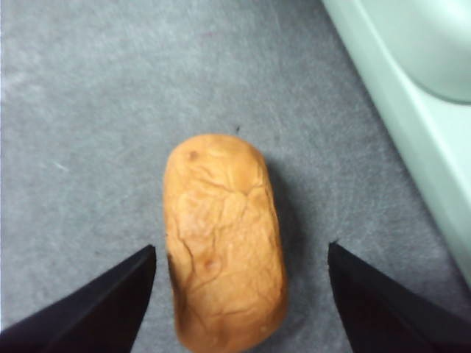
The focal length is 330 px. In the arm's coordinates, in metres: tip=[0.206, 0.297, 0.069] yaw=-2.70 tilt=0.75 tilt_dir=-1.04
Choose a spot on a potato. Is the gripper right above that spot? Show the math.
Potato: pixel (224, 243)
Where the gripper would land: (244, 255)
Gap right in the picture: about -0.007 m
Gap up in the picture: about 0.003 m
Picture right, in the arm's axes = (cos(yaw), sin(yaw)) = (cos(-2.70), sin(-2.70)) = (-0.904, -0.427)
Picture up, in the arm's axes = (-sin(yaw), cos(yaw)) = (0.427, -0.904)
Move = gap right * picture right + gap up * picture up = -0.007 * (-0.904, -0.427) + 0.003 * (0.427, -0.904) = (0.008, 0.000) m
Goal = tip + move = (0.206, 0.297) + (0.008, 0.000) = (0.214, 0.297) m
Distance to move = sqrt(0.008^2 + 0.000^2) = 0.008 m
Lined up (within 0.02 m)? 0.008 < 0.02, so yes
